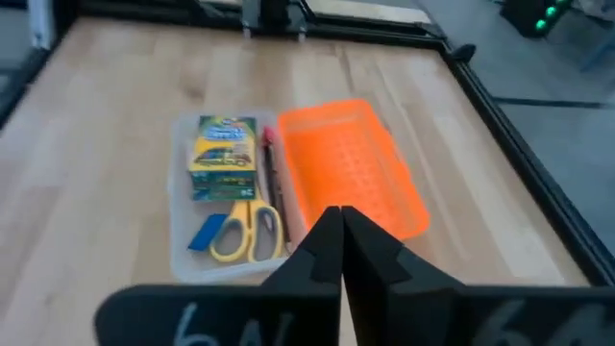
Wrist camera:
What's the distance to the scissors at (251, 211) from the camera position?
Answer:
34.9 centimetres
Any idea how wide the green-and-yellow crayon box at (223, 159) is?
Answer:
7.1 centimetres
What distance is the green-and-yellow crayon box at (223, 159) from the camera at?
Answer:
35.2 centimetres
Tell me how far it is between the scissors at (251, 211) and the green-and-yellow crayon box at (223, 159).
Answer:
6.8 centimetres
